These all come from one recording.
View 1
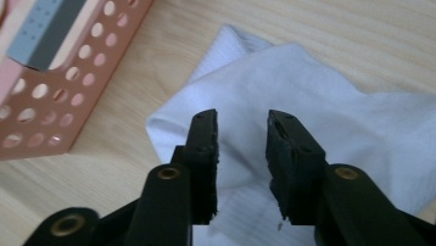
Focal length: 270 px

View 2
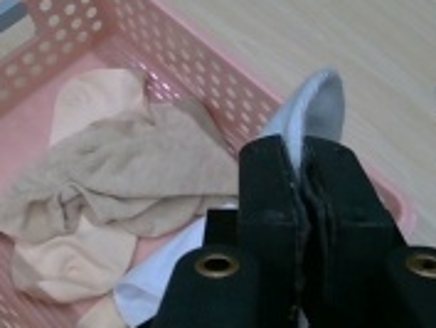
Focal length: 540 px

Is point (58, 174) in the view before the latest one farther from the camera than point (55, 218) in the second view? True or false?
False.
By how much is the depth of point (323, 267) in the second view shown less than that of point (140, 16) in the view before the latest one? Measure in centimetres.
10.9 cm.
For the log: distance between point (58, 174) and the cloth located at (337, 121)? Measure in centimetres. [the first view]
19.6 cm.
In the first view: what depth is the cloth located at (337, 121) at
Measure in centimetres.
16.1 cm.
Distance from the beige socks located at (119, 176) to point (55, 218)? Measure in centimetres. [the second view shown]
5.1 cm.
